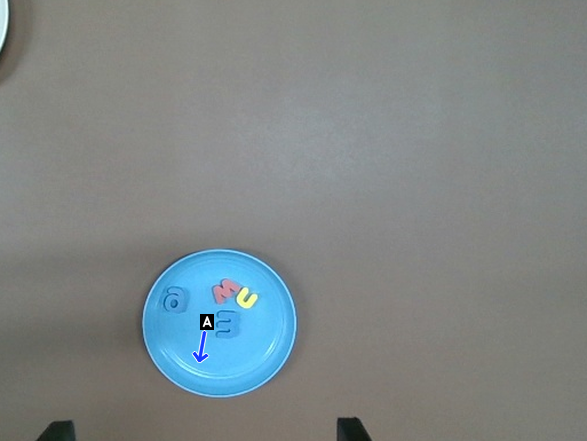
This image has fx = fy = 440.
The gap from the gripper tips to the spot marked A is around 437mm.
